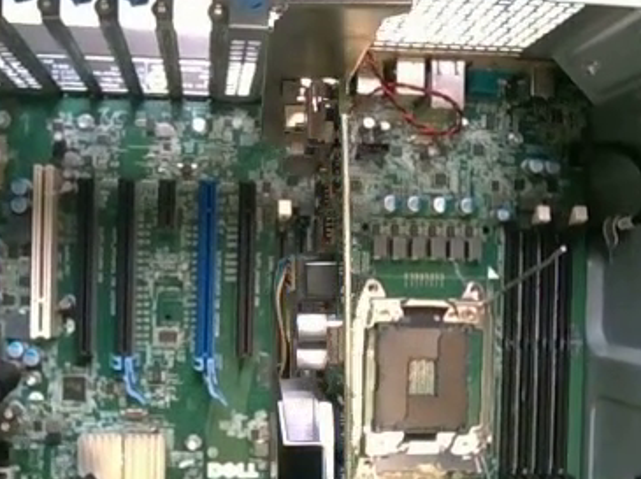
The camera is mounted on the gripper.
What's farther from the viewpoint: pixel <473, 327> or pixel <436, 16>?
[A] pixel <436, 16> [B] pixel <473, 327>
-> B
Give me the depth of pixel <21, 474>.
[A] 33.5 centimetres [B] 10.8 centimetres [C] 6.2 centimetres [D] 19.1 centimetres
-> A
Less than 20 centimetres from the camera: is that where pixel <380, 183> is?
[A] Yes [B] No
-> B
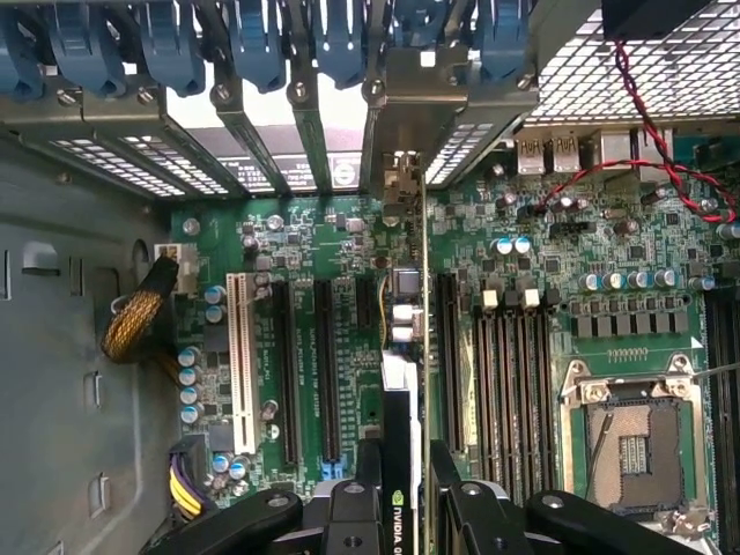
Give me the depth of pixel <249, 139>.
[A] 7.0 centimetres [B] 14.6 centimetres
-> B
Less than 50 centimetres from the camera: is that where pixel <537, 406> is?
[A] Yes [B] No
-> A
